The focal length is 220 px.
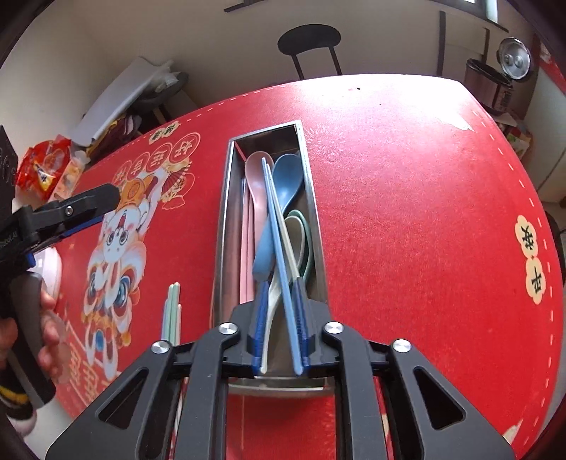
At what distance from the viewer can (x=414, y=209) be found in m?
0.20

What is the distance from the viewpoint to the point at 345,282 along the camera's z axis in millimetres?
193

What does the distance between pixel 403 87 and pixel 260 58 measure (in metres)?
0.87

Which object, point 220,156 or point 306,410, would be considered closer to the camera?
point 306,410

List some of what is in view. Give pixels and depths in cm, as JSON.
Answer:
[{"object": "blue spoon", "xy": [287, 177], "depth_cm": 24.2}, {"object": "pale green spoon", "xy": [301, 230], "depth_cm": 19.3}, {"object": "long steel tray", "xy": [226, 212], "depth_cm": 21.4}, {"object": "pink spoon", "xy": [258, 177], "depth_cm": 25.4}, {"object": "white chopstick", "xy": [288, 244], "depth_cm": 19.3}]

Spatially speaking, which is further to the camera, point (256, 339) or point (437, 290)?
point (437, 290)

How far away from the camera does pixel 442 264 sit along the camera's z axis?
169mm

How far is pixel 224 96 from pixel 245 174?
107.0 centimetres

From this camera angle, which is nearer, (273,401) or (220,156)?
(273,401)

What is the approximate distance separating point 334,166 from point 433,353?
23.1 cm

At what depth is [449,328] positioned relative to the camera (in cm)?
14.3

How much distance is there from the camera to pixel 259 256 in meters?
0.20

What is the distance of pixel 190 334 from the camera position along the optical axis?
0.21m

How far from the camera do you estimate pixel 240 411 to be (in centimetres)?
16.2

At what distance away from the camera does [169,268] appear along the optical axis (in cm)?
25.7

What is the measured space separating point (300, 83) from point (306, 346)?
1.463 feet

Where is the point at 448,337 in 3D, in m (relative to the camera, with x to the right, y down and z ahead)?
(0.155, 0.094, 0.140)

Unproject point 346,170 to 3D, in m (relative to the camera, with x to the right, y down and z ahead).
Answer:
(0.079, -0.076, 0.243)
